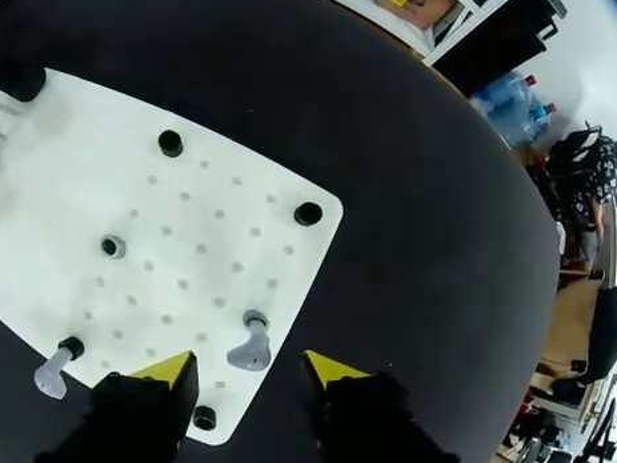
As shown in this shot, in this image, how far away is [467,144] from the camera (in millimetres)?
216

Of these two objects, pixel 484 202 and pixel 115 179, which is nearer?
pixel 115 179

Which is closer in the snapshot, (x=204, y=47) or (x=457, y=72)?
(x=204, y=47)

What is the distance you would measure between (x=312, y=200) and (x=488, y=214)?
0.172m

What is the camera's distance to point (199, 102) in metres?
0.144

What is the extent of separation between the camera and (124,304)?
115mm

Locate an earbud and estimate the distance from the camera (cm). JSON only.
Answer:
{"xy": [249, 343], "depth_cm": 10.6}

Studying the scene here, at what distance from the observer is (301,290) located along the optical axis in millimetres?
146

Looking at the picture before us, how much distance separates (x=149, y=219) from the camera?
4.90 inches

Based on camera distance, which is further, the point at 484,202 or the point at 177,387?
the point at 484,202

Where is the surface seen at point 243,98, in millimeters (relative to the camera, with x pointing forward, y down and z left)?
(153, -81, 36)

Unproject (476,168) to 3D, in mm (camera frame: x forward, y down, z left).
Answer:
(216, -57, -152)

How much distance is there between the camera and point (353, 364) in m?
0.157

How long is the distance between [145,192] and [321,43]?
16.4 cm

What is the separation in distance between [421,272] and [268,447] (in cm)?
14.9

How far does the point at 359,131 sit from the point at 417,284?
0.107 metres

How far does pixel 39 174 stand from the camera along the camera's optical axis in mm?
103

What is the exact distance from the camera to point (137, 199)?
123 millimetres
